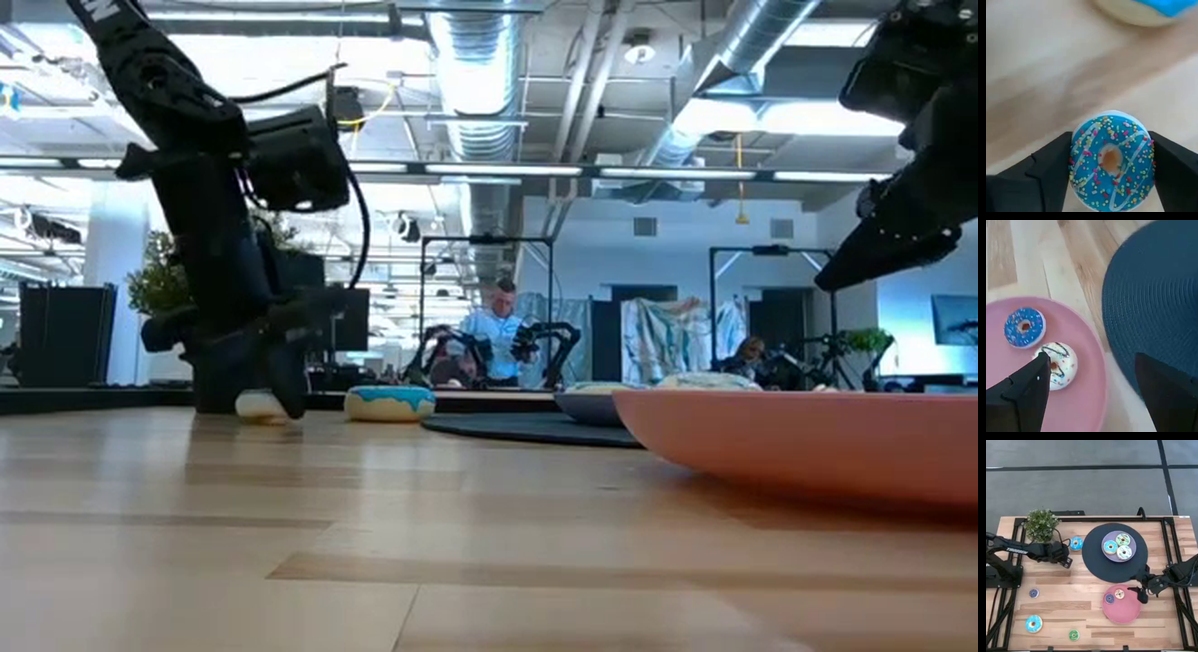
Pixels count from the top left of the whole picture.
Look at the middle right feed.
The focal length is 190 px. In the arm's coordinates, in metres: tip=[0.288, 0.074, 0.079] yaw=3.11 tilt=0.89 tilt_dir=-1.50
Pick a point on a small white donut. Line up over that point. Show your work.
Small white donut: pixel (1057, 364)
Going straight down, the gripper lands at: (1096, 390)
Gap right in the image: about -0.037 m
Gap up in the image: about 0.025 m
Image right, in the arm's axes = (cos(yaw), sin(yaw)) = (cos(3.11), sin(3.11)) = (-1.000, 0.032)
Image up, in the arm's axes = (-sin(yaw), cos(yaw)) = (-0.032, -1.000)
Move = gap right * image right + gap up * image up = -0.037 * (-1.000, 0.032) + 0.025 * (-0.032, -1.000) = (0.036, -0.026) m
Target = tip + move = (0.288, 0.074) + (0.036, -0.026) = (0.324, 0.048) m
Length of the move = sqrt(0.036^2 + (-0.026)^2) = 0.044 m
Lined up to begin with (within 0.02 m)? 0.044 >= 0.02, so no
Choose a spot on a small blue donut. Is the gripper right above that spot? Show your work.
Small blue donut: pixel (1024, 328)
Going straight down, the gripper lands at: (1096, 390)
Gap right in the image: about -0.075 m
Gap up in the image: about 0.067 m
Image right, in the arm's axes = (cos(yaw), sin(yaw)) = (cos(3.11), sin(3.11)) = (-1.000, 0.032)
Image up, in the arm's axes = (-sin(yaw), cos(yaw)) = (-0.032, -1.000)
Move = gap right * image right + gap up * image up = -0.075 * (-1.000, 0.032) + 0.067 * (-0.032, -1.000) = (0.073, -0.069) m
Target = tip + move = (0.288, 0.074) + (0.073, -0.069) = (0.361, 0.005) m
Length of the move = sqrt(0.073^2 + (-0.069)^2) = 0.100 m
Lined up (within 0.02 m)? 0.100 >= 0.02, so no
